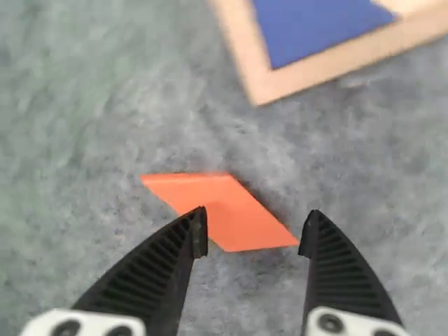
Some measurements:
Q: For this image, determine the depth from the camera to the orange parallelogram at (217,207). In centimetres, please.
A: ~13.0 centimetres
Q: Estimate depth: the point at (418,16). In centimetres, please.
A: ~11.5 centimetres
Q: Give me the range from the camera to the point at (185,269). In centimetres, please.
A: ~10.6 centimetres
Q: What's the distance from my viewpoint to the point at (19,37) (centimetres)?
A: ~10.5 centimetres
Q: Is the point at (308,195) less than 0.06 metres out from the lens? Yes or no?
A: no
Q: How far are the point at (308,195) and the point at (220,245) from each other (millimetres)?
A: ~46 millimetres
